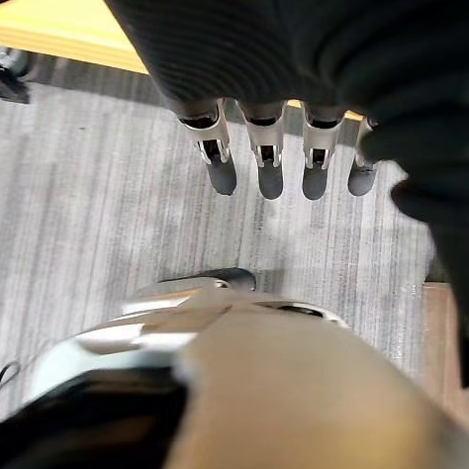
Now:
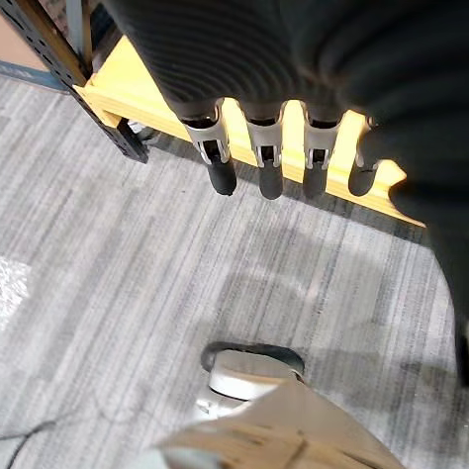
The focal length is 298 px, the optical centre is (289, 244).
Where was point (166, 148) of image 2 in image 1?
[49, 82]
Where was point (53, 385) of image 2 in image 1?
out of view
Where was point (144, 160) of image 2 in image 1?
[26, 100]
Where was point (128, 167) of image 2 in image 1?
[8, 112]
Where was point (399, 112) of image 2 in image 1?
on the gripper
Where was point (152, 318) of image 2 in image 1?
[87, 269]
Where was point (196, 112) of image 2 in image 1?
on the gripper
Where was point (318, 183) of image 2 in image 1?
on the gripper
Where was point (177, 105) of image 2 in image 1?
on the gripper
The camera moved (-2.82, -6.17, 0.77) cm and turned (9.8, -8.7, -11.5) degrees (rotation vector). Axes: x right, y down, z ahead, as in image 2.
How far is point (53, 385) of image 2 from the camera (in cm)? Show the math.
In image 1: out of view, so can't triangulate
Depth by eye ≈ 50.2 cm
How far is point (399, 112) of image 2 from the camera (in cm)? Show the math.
In image 1: it moves with the camera, so can't triangulate
Depth by eye ≈ 5.5 cm
